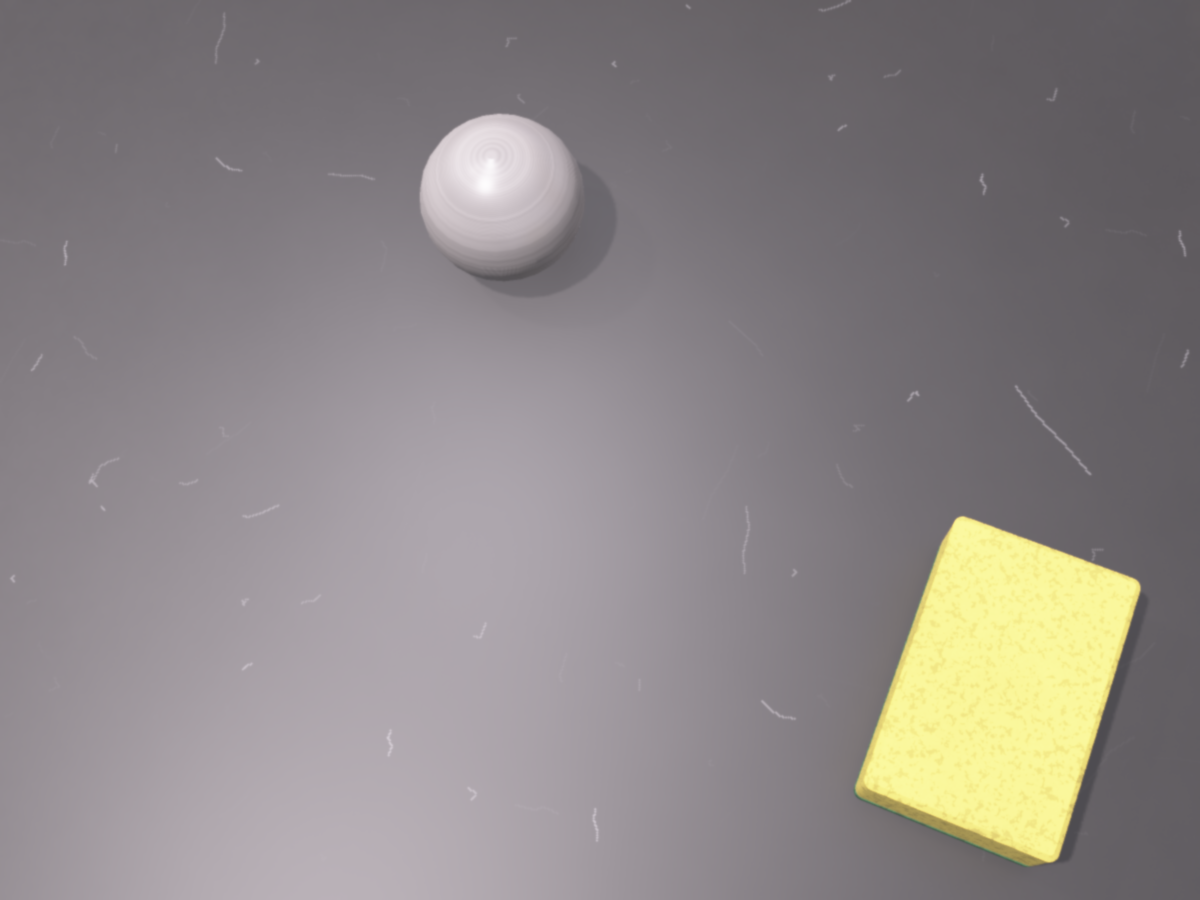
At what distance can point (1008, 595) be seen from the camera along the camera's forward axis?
0.501 meters

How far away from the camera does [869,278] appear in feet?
1.926

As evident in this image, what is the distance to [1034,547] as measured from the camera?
1.661ft

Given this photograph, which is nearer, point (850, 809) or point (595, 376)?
point (850, 809)

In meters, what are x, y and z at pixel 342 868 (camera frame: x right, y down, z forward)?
(-0.095, 0.155, 0.522)

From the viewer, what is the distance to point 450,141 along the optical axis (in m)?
0.553

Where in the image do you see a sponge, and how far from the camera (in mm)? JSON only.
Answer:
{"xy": [999, 693], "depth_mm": 490}

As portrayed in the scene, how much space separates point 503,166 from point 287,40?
16.9 cm

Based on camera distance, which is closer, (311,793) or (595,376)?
(311,793)

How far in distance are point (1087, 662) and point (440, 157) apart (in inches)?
12.02

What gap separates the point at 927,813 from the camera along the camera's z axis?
482 mm

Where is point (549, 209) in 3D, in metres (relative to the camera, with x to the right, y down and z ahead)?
(-0.020, -0.093, 0.547)

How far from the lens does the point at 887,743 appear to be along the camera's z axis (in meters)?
0.487

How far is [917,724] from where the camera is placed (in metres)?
0.488

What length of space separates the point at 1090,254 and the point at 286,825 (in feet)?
1.293

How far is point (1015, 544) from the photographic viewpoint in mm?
507

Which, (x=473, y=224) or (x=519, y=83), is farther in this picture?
(x=519, y=83)

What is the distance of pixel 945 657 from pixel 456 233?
0.798 ft
